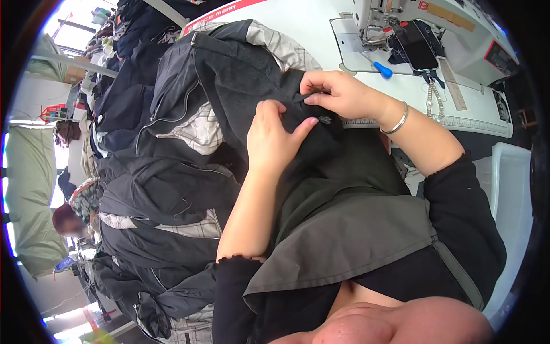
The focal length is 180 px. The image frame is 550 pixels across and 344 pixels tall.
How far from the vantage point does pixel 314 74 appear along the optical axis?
0.21m

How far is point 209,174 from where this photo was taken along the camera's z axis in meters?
0.49

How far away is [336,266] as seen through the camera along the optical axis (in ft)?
0.64

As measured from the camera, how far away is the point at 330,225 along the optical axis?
23.5 centimetres

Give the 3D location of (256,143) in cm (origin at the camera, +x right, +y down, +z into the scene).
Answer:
(-2.8, -5.3, 27.5)

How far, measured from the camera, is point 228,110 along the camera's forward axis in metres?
0.31

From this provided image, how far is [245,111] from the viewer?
0.32 m

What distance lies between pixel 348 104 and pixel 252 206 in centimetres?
21.7

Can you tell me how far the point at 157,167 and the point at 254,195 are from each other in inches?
11.67

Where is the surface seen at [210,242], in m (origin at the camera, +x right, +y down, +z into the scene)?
(-0.162, 0.167, 0.408)

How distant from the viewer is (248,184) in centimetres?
29.8

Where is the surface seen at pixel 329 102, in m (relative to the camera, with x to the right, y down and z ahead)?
(0.079, -0.105, 0.228)

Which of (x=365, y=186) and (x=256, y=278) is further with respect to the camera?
(x=365, y=186)

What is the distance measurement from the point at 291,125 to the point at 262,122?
0.196 feet

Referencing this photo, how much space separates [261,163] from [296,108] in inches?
4.18

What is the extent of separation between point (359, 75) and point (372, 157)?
19.2cm

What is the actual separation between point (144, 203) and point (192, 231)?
14.7 centimetres

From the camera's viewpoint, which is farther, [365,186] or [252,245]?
[365,186]

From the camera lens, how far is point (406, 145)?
0.22 m

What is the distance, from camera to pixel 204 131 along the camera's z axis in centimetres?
36.8

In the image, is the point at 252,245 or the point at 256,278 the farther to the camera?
the point at 252,245
